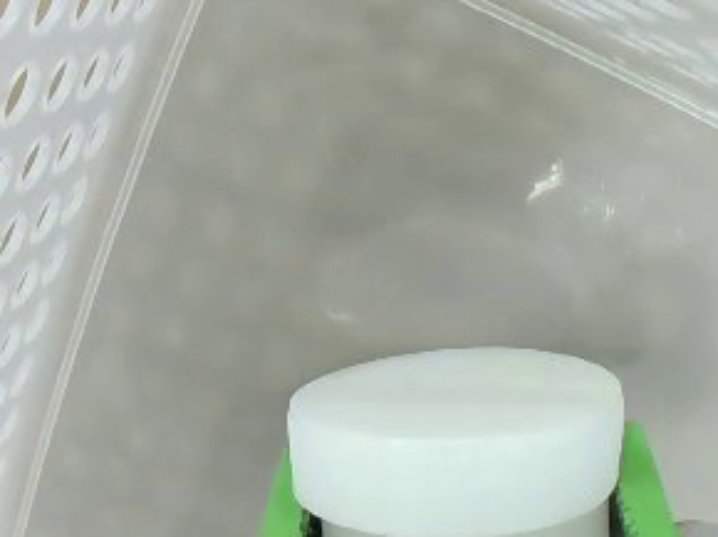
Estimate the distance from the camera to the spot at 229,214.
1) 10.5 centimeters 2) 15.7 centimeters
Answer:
2
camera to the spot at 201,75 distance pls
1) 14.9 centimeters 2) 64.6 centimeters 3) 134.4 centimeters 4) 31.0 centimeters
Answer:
1
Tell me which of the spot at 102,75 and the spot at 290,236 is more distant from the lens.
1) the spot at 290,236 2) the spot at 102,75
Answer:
1
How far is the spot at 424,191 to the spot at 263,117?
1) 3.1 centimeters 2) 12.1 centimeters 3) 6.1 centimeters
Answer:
1
